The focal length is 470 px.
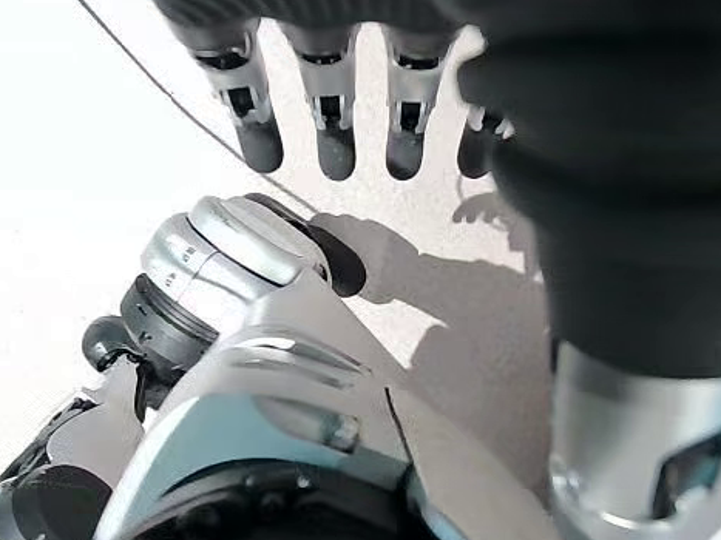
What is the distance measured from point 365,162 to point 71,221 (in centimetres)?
38.2

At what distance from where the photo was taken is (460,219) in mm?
689

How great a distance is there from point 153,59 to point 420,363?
1.741 feet

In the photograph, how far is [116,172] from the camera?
601 millimetres

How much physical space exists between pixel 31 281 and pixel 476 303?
1.945ft

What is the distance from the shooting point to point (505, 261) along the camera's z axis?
2.290 ft

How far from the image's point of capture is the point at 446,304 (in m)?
0.701

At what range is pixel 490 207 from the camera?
0.690 metres

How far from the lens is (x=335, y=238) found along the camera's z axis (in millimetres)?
667

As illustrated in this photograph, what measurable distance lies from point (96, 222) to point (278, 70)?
308 millimetres

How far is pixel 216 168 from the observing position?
23.80 inches

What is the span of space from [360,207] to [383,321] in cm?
17.1

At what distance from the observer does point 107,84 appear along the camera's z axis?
0.592m

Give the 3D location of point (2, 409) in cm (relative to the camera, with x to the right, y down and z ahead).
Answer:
(-46.3, 18.2, 60.8)

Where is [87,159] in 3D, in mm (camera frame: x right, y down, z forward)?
(-333, -133, 596)

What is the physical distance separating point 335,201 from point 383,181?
0.073 metres

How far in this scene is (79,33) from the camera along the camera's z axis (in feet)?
1.918

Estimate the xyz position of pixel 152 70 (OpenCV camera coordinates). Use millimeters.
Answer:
(-248, -237, 591)
